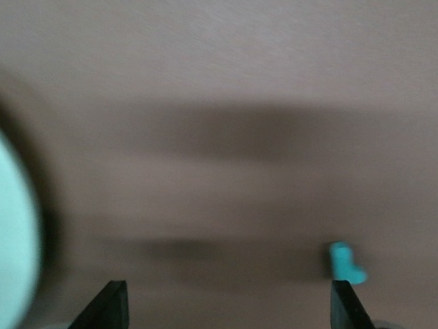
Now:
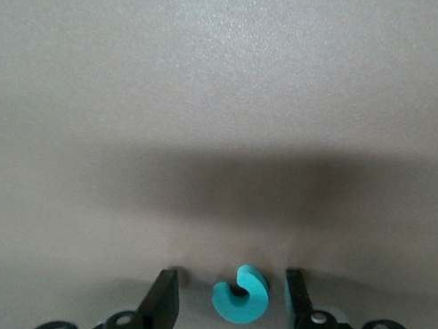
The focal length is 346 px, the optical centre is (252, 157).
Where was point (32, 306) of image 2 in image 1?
out of view
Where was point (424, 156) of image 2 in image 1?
out of view
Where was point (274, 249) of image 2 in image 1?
out of view
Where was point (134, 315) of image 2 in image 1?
on the gripper
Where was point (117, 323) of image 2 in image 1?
on the gripper
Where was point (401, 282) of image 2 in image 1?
out of view
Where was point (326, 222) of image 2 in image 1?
out of view
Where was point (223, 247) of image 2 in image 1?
out of view
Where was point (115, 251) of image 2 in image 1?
out of view
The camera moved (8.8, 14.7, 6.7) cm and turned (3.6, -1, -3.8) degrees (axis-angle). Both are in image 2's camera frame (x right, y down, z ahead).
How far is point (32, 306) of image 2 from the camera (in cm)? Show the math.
Same point in image 1: out of view, so can't triangulate
Depth ≈ 16.4 cm
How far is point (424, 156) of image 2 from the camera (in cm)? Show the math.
Same point in image 1: out of view, so can't triangulate
Depth ≈ 14.5 cm
